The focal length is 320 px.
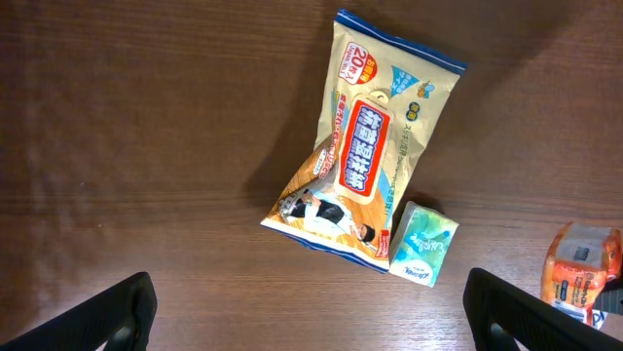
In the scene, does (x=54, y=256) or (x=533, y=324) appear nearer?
(x=533, y=324)

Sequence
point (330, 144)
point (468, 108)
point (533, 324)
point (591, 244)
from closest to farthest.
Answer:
point (533, 324), point (591, 244), point (330, 144), point (468, 108)

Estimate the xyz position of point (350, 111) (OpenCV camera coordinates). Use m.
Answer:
(0.035, -0.060, 0.293)

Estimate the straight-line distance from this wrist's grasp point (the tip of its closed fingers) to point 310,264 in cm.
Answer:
25.3

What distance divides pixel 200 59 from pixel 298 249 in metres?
0.217

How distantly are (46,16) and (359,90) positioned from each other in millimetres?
306

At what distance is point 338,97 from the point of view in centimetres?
28.5

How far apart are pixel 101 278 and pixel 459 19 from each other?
460mm

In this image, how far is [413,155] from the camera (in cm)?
31.4

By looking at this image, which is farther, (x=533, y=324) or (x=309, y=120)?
(x=309, y=120)

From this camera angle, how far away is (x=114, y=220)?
1.050 ft

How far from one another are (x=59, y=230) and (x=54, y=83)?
146 mm

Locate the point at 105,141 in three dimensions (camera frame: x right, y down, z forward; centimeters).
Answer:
(-20.6, -3.4, 31.2)

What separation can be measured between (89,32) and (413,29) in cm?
32.1

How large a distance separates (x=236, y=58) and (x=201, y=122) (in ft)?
0.236

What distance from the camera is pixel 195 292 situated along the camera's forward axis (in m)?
0.334

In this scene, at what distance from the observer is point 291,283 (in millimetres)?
341

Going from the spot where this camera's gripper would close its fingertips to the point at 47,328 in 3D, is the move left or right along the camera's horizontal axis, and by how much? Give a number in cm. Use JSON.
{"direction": "left", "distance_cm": 5.2}

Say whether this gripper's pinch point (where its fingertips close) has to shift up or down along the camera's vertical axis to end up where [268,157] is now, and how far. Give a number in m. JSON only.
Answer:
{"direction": "up", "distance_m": 0.053}

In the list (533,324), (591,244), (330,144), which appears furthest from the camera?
(330,144)

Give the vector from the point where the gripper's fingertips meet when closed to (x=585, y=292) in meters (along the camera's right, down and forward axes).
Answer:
(0.163, 0.036, 0.090)

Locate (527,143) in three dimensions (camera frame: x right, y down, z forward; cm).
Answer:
(23.8, -3.6, 34.8)

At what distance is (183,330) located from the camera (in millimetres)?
337

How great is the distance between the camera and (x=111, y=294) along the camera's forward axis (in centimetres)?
7.6

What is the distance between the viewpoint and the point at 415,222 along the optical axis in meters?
0.316

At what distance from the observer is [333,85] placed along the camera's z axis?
0.290 m

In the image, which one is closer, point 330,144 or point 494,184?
point 330,144
